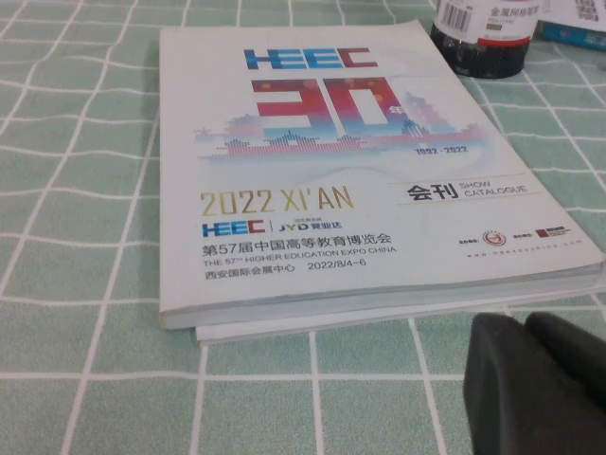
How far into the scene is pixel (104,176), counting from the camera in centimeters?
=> 35 centimetres.
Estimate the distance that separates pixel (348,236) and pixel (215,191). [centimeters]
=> 8 centimetres.
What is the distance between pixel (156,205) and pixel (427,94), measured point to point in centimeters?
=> 22 centimetres.
